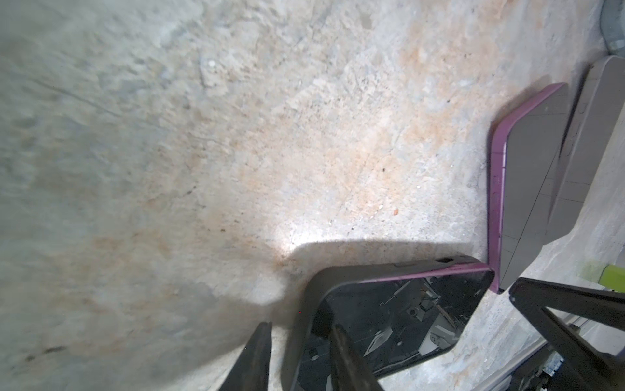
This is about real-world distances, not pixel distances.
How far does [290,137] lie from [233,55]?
0.030 m

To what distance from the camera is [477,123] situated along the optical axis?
129 millimetres

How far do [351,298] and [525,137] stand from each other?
14.6 cm

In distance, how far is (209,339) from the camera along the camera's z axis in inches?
3.50

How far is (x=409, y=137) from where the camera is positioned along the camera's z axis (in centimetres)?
10.9

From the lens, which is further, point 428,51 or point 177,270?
point 428,51

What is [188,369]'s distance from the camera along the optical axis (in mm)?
88

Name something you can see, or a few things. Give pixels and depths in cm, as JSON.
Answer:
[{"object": "phone case", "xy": [308, 305], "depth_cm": 9.7}]

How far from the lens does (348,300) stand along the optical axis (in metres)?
0.099

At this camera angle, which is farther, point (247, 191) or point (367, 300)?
point (367, 300)

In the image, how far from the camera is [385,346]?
12.4 cm

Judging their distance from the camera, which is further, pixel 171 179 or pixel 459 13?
pixel 459 13

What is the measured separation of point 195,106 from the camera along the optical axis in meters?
0.067

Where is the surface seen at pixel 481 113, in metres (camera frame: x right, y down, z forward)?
(0.106, -0.052, 0.128)

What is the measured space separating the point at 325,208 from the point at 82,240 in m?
0.082

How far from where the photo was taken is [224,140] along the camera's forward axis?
0.240ft

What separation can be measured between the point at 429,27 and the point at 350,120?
55mm

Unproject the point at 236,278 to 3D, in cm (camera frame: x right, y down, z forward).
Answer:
(-2.6, 2.6, 8.7)
